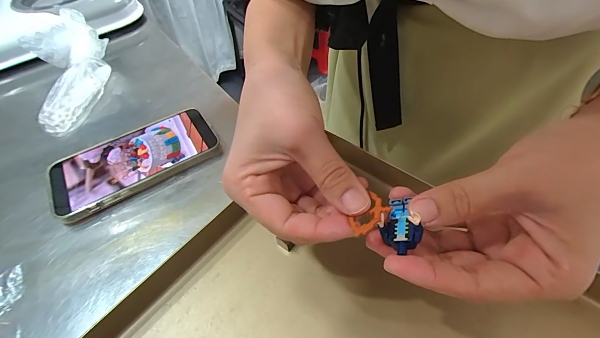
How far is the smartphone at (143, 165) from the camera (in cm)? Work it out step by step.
Edges: (51, 203), (211, 127)
Actual size across the view ≈ 18.3 cm
Size in the image = √((211 - 51)² + (203 - 127)²) = 177 px
Focal length ≈ 310 px
Distance from the camera = focal length · actual size / size in the image = 310 · 18.3 / 177 = 32.1 cm
